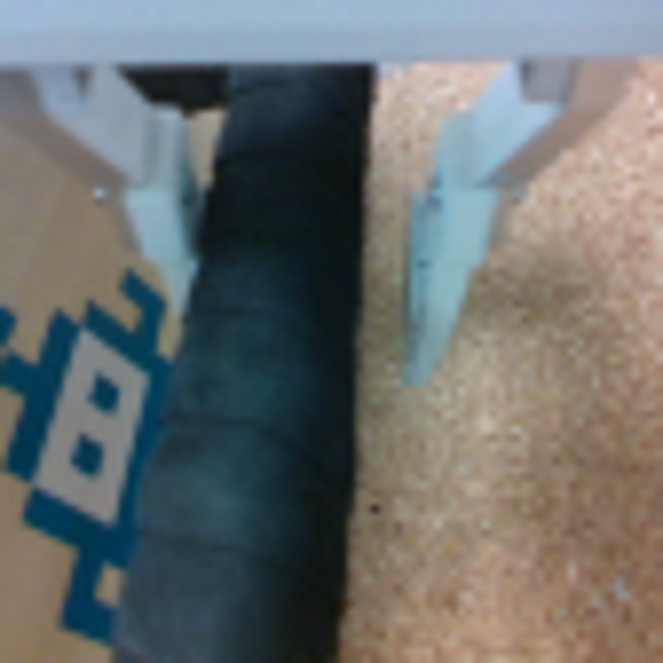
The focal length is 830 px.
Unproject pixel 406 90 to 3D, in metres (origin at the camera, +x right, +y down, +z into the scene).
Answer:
(0.030, -0.108, 0.370)

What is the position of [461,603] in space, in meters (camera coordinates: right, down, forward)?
(0.036, 0.079, 0.243)

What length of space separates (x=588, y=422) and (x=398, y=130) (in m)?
0.162

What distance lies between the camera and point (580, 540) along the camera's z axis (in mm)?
238

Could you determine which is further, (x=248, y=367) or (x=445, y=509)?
(x=445, y=509)

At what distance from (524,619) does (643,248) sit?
0.424ft

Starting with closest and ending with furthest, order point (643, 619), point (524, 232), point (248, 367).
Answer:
point (248, 367) → point (643, 619) → point (524, 232)

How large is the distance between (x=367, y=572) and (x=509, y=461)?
0.056 metres

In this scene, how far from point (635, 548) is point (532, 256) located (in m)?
0.111

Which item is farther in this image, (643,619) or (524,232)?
(524,232)

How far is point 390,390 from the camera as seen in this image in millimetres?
292

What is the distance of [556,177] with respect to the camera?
1.029 ft

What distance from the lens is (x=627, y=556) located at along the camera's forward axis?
231 millimetres

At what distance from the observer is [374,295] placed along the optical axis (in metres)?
0.316

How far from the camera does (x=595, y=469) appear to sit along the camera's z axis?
24.7 centimetres

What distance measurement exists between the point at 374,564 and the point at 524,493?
5.2cm

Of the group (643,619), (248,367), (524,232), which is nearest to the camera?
(248,367)

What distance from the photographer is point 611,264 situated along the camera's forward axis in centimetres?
28.4

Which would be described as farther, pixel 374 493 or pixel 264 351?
pixel 374 493

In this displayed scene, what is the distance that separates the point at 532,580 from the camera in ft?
0.781

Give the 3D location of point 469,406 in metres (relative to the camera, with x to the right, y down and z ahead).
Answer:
(0.043, 0.025, 0.277)

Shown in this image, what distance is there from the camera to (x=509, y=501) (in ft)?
0.831
